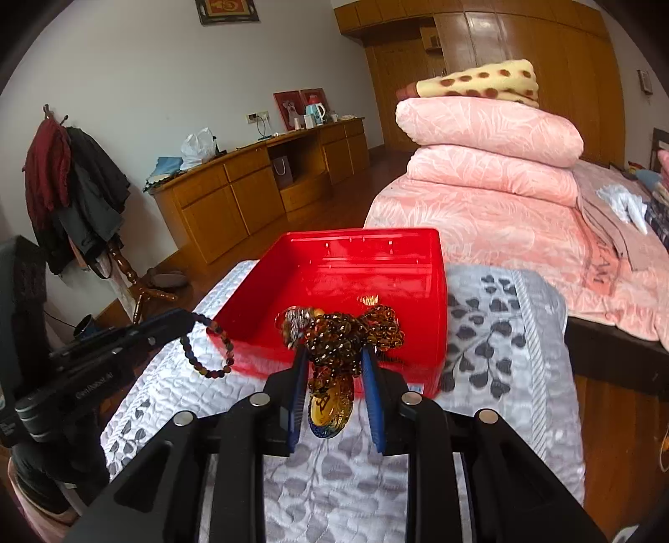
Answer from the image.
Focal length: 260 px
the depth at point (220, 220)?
Depth: 153.9 centimetres.
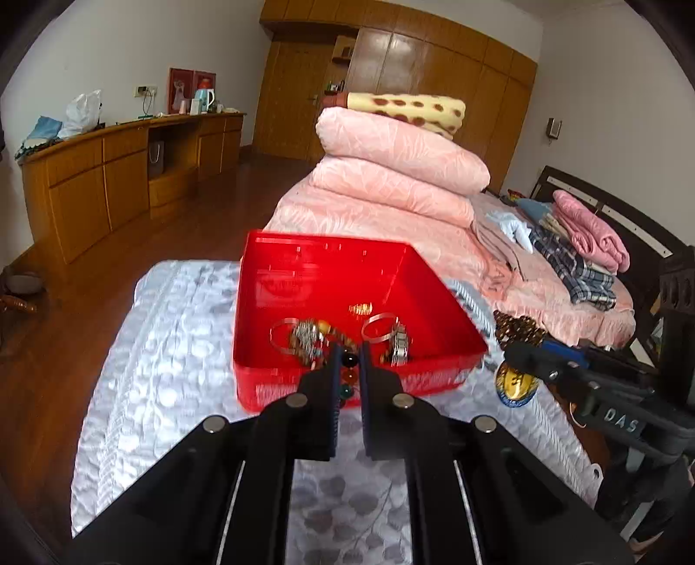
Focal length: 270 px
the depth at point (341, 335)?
Depth: 30.7 centimetres.
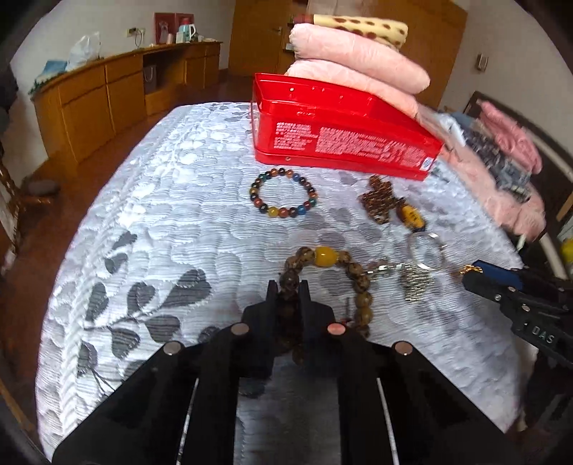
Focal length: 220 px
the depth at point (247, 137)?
Depth: 26.4 centimetres.
